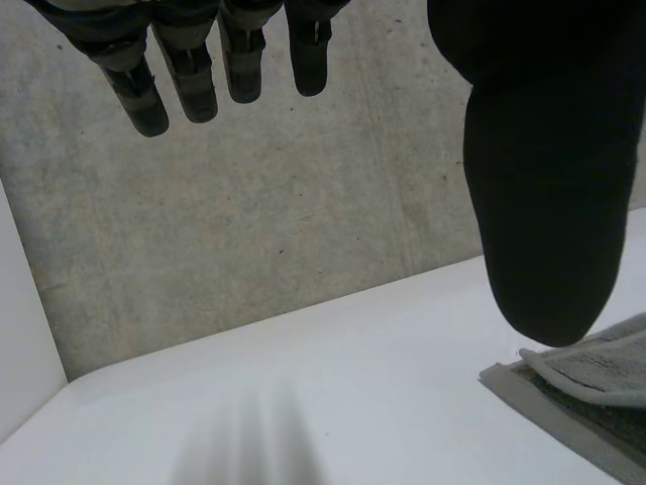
What is the distance between the camera and the point at (408,83)? Roughly is fine.
Answer:
Approx. 672 mm
Give me the depth of the point at (166,204). Roughly is fine.
Answer:
Approx. 609 mm
How far is the point at (366,194) from where the picture was taken? Roughly is fine.
Answer:
Approx. 670 mm
I want to know how far the point at (262,370) is from the camera. Roughly is fine.
Answer:
Approx. 435 mm
What distance is the point at (401,334) from the camera at? Roughly is fine.
Answer:
Approx. 435 mm
What distance separates the point at (18,237) from the camera? Roughly is fine.
Answer:
Approx. 567 mm
Depth estimate for the point at (120,388), please. Roughly is fine.
Answer:
Approx. 486 mm
